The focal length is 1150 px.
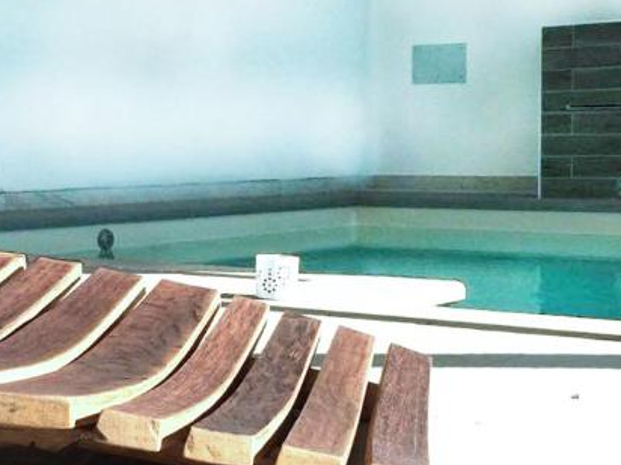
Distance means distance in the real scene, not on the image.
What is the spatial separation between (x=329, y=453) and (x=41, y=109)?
7471 mm

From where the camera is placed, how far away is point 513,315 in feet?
11.9

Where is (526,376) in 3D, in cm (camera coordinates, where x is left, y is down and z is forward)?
(-53, 35, 281)

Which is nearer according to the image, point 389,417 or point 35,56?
point 389,417

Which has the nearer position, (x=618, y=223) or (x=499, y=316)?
(x=499, y=316)

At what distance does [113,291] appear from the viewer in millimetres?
2321

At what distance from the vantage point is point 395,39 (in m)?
11.0

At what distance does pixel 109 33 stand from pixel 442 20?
3236 millimetres

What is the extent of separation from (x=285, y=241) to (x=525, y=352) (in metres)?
5.37

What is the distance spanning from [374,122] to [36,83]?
3.69 m

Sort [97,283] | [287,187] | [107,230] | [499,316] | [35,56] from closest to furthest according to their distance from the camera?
[97,283], [499,316], [107,230], [35,56], [287,187]

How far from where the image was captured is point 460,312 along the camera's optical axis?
12.1 feet

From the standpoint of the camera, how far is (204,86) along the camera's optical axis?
9725 millimetres

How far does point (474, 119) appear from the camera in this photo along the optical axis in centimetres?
1046

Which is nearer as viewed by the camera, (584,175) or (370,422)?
(370,422)

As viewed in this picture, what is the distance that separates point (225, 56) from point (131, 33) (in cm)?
93

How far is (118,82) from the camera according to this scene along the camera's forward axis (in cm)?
918

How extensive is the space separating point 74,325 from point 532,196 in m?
7.72

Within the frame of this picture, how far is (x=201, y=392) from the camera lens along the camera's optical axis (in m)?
1.87

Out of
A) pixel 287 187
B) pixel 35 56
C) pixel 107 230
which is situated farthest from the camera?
pixel 287 187

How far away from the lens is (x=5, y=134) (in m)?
8.49

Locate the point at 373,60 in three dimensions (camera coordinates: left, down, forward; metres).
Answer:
(-0.61, -1.67, 11.13)

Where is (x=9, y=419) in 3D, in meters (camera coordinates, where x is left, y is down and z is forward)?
(0.41, 0.26, 1.58)
